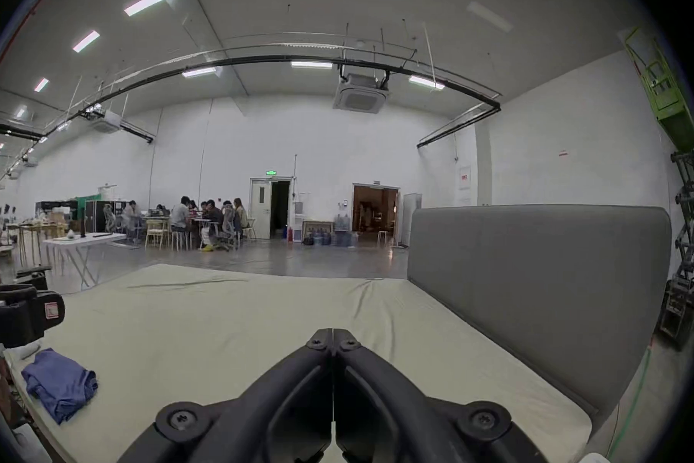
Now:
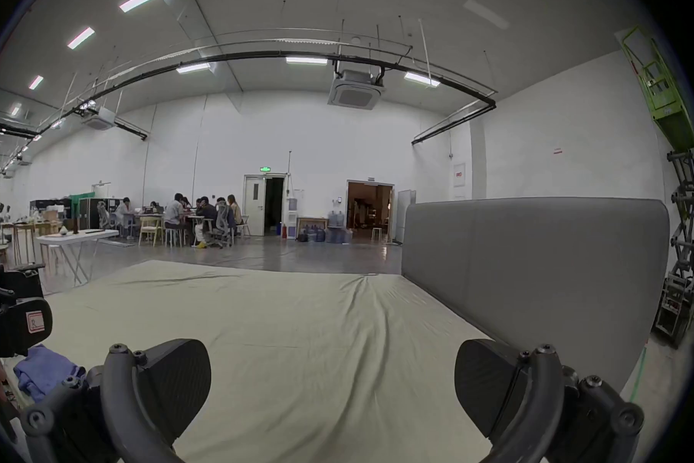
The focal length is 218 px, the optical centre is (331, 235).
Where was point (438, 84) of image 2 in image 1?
[442, 88]
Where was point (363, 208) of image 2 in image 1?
[369, 211]
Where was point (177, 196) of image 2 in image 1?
[183, 199]
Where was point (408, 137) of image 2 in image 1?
[413, 140]
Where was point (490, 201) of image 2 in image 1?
[496, 208]
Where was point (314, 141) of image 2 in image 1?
[320, 145]
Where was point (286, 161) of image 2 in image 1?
[292, 165]
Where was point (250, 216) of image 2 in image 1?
[256, 219]
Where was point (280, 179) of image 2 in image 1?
[286, 182]
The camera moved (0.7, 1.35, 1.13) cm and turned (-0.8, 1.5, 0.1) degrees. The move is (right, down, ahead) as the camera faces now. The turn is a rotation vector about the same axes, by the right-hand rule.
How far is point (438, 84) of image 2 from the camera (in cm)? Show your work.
In image 1: (442, 88)
Lens distortion: too large to triangulate
Depth ~ 498.9 cm
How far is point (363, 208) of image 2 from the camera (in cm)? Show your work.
In image 1: (369, 211)
Lens distortion: small
Corrected for the turn = (369, 211) rotated by (0.8, -1.5, -0.1) degrees = (363, 208)
Parallax in x = 363 - 363 = 0 px, too small to triangulate
Depth ~ 793.7 cm
